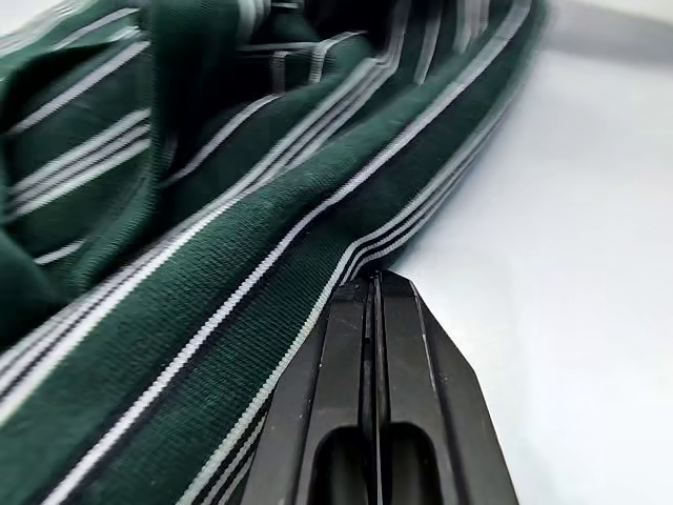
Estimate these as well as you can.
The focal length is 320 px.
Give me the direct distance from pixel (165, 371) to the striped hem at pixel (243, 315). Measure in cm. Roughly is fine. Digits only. 2
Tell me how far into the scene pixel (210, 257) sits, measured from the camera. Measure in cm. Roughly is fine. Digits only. 7
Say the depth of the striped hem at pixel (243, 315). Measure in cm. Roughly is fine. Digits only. 7
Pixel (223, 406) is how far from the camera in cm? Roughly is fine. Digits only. 7
